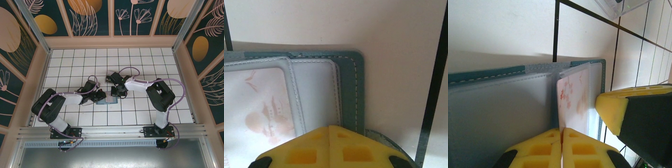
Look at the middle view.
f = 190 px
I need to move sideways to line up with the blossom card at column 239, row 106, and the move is 5cm to the left.
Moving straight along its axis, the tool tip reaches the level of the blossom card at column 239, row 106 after 1cm.
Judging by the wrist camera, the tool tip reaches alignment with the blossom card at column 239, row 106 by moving up.
